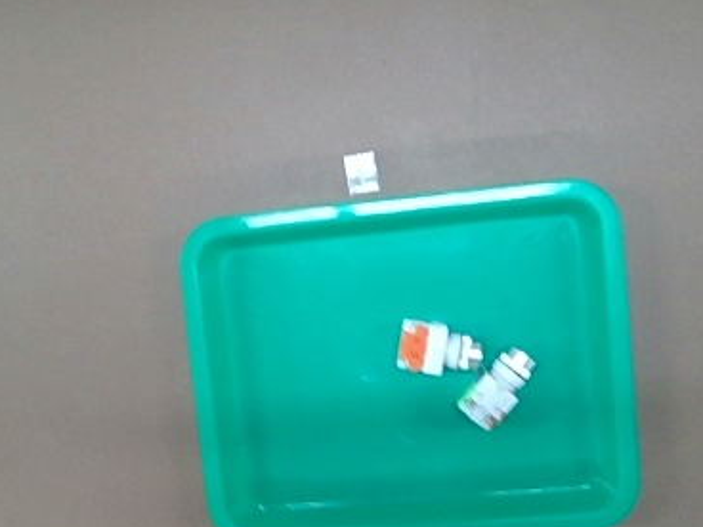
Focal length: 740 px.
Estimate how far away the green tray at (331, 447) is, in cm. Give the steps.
Actual size ~ 33.2 cm
Opposite edges: (195, 392), (630, 350)
Size in the image = sqrt((630 - 195)**2 + (392 - 350)**2) = 437 px
Distance = focal length * actual size / size in the image = 740 * 33.2 / 437 = 56.2 cm
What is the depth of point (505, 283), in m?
0.577
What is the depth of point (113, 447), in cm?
62.9
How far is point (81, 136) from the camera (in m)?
0.603
